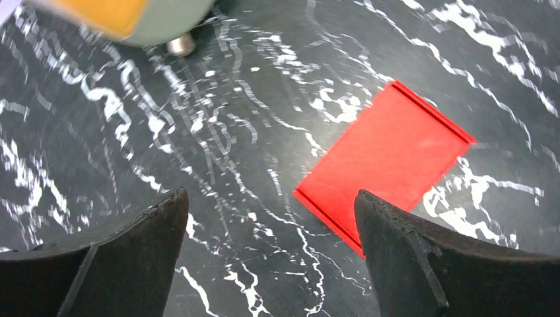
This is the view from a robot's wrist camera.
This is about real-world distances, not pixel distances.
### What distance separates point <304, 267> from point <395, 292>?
about 171 mm

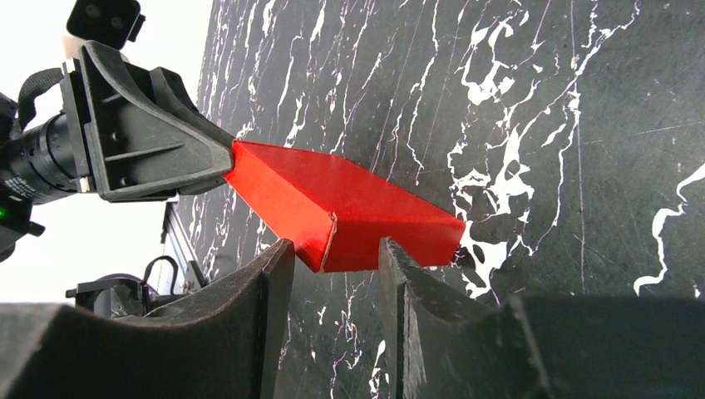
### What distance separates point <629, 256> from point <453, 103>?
about 109 mm

